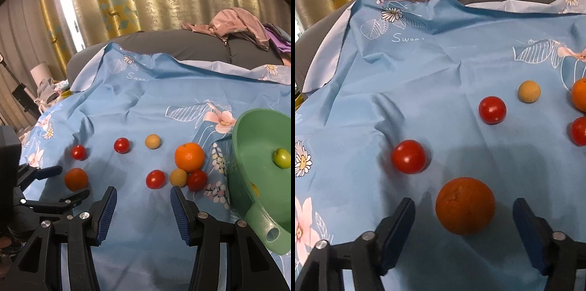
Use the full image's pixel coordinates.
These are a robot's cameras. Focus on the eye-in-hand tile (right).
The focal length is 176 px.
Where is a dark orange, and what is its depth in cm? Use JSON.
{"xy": [465, 210], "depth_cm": 10.5}
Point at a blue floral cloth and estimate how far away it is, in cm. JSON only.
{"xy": [437, 63], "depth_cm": 21.1}
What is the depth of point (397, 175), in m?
0.14
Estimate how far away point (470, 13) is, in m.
0.36
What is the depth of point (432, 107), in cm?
20.4
